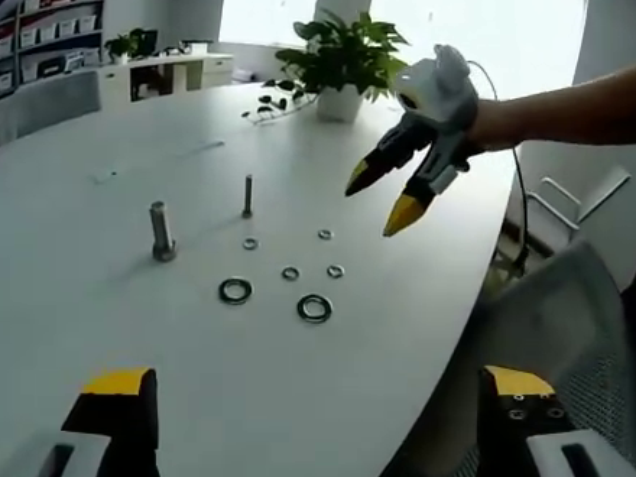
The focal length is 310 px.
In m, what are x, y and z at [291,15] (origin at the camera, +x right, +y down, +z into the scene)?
(-0.269, -2.420, 2.670)

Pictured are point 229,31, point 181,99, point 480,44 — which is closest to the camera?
point 181,99

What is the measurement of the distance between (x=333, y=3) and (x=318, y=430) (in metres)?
3.207

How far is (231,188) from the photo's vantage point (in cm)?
46.4

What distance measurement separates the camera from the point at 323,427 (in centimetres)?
20.2

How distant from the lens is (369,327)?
290 mm

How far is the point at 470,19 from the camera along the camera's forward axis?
5.751ft

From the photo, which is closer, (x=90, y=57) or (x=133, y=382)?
(x=133, y=382)

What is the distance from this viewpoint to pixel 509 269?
147.1 centimetres

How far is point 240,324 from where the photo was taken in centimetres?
26.8

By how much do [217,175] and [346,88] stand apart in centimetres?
52.3

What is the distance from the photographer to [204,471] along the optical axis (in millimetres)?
155

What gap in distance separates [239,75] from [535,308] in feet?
12.658

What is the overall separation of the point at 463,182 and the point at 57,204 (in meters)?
0.825

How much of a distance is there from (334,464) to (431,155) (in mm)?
290

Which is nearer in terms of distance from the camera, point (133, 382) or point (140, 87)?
point (133, 382)

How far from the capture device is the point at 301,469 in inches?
6.75

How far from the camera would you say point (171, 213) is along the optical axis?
388mm

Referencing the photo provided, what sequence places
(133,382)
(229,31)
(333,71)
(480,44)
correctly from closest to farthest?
(133,382) < (333,71) < (480,44) < (229,31)

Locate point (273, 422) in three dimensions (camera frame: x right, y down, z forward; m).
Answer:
(-0.032, 0.138, 0.199)

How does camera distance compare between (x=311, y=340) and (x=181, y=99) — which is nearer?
(x=311, y=340)

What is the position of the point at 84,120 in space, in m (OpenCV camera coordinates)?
(-0.744, -0.382, 0.718)

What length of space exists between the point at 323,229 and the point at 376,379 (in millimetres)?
221
